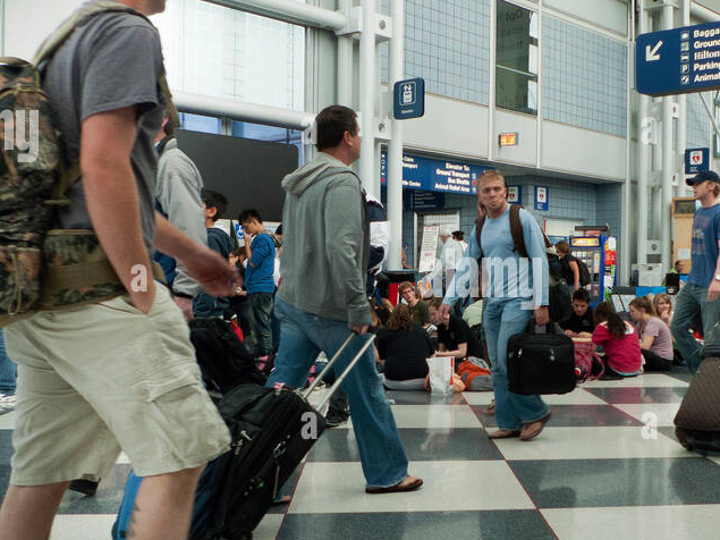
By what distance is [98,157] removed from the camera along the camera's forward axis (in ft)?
5.51

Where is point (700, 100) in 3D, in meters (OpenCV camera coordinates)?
(7.47, -3.74, 18.30)

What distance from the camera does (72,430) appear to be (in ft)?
6.02

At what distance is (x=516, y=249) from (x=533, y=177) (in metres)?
12.3

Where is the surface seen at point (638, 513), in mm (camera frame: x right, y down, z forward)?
(1122, 981, 3284)

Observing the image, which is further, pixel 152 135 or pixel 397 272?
pixel 397 272

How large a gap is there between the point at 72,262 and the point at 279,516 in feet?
6.51

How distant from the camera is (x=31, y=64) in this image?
6.16 ft

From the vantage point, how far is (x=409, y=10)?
1430cm

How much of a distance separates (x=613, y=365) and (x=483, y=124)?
7847 millimetres

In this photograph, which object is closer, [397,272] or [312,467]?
[312,467]

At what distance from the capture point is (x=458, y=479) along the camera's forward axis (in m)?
4.01

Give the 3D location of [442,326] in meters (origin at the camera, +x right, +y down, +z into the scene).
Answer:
(0.86, 0.58, 8.79)

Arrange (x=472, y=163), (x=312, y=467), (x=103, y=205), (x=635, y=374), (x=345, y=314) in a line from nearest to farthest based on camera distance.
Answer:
1. (x=103, y=205)
2. (x=345, y=314)
3. (x=312, y=467)
4. (x=635, y=374)
5. (x=472, y=163)

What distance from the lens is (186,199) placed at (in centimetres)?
383

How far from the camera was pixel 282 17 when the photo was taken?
12.9m

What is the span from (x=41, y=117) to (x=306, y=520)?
2.08 metres

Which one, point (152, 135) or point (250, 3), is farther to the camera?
point (250, 3)

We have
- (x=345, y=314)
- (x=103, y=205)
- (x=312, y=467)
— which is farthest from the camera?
(x=312, y=467)

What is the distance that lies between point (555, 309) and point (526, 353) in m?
1.10

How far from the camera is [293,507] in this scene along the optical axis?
354cm

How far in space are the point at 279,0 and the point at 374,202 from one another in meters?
9.15

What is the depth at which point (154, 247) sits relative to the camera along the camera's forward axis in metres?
2.02
